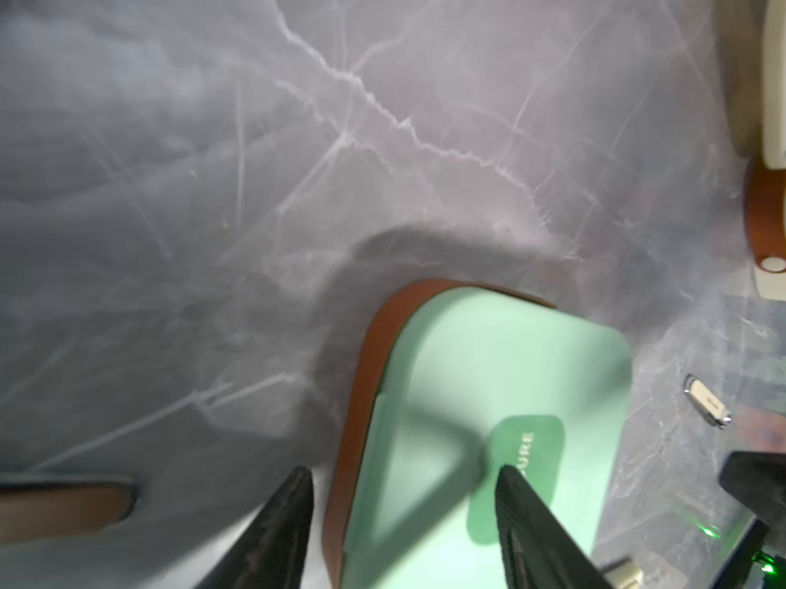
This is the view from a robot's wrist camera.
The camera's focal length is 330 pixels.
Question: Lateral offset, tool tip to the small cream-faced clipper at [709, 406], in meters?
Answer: Right 0.210 m.

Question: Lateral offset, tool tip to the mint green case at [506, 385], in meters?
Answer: Right 0.027 m.

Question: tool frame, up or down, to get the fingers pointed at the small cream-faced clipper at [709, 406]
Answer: Down.

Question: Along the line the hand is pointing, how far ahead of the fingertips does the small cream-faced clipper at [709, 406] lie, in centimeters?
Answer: About 11.0 cm.

